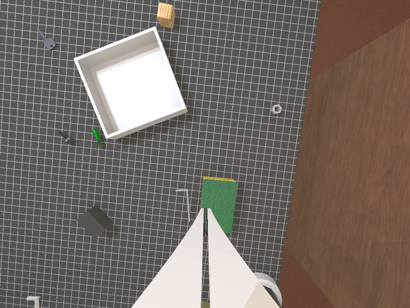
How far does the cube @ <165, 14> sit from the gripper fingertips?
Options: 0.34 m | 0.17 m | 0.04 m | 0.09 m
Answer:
0.34 m
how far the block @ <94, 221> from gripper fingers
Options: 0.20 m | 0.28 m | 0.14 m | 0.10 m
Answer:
0.28 m
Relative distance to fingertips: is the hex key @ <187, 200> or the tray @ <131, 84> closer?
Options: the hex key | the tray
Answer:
the hex key
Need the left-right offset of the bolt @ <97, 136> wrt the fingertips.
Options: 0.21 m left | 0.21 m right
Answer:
0.21 m left
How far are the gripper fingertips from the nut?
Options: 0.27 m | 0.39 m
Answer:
0.27 m
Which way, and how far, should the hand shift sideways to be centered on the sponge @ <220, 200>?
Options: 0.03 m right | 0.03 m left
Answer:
0.03 m right
